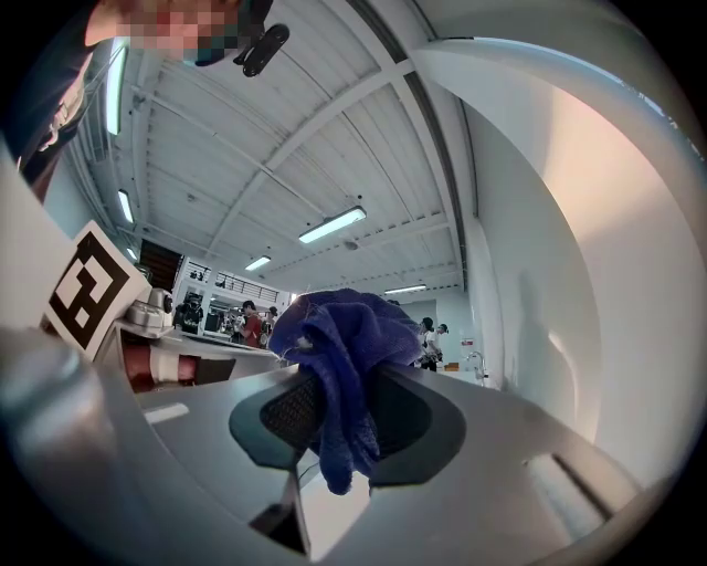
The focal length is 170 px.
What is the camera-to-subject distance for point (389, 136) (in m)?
1.322

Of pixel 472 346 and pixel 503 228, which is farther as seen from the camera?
pixel 472 346

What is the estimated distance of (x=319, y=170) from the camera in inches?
69.18

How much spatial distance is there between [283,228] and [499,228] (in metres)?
3.061

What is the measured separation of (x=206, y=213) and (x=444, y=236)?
14.285 ft

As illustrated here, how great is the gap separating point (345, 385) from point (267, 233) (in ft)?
11.529

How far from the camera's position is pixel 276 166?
57.57 inches

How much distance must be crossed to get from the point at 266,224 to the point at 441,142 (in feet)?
9.450

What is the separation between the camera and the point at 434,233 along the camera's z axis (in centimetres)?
266.5

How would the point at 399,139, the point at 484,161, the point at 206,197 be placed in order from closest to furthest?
the point at 484,161, the point at 399,139, the point at 206,197

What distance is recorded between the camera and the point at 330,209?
237.7 cm

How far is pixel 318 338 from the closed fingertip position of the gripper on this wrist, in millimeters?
28

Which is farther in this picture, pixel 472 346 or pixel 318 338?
pixel 472 346

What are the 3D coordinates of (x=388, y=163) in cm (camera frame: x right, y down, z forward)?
(39.0, -134.1, 161.0)

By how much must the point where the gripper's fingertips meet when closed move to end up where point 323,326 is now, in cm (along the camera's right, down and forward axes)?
(-1.0, -2.8, -1.2)

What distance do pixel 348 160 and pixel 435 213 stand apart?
1.459 meters

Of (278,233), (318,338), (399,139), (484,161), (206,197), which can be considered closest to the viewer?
(318,338)

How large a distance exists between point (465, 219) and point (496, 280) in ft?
2.957

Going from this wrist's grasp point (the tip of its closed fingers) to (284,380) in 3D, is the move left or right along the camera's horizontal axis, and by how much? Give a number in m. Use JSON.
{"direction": "left", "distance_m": 0.027}

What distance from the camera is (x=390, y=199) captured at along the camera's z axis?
210.9 centimetres

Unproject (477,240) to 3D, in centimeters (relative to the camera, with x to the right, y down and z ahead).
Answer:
(142.5, -49.6, 163.3)

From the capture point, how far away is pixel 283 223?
2720 millimetres

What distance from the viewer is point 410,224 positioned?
246.0 centimetres

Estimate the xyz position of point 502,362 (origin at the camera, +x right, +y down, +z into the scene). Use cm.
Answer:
(135.8, 71.4, 114.9)

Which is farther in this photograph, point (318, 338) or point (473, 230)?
point (473, 230)

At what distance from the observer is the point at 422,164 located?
1.558 m

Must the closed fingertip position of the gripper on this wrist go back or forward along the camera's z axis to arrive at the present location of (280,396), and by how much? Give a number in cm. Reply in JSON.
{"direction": "back", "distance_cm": 4.4}
